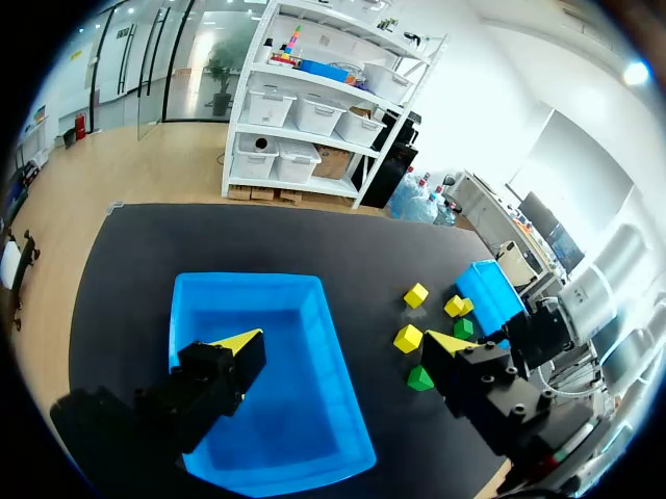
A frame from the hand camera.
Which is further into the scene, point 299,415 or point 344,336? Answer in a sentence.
Of point 299,415 and point 344,336, the one farther from the camera is point 344,336.
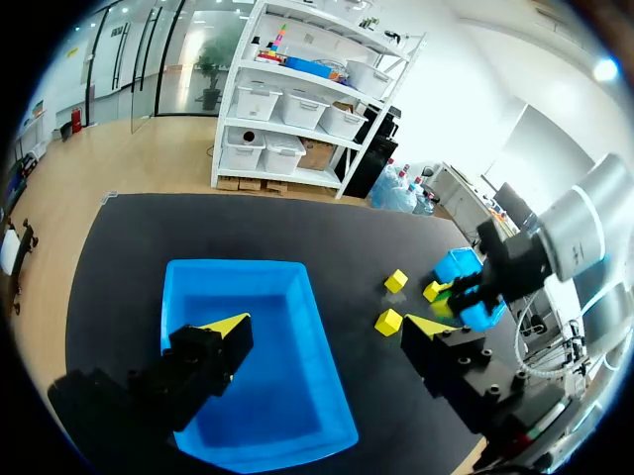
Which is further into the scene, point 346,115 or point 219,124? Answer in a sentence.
Of point 346,115 and point 219,124, the one farther from the camera is point 346,115.
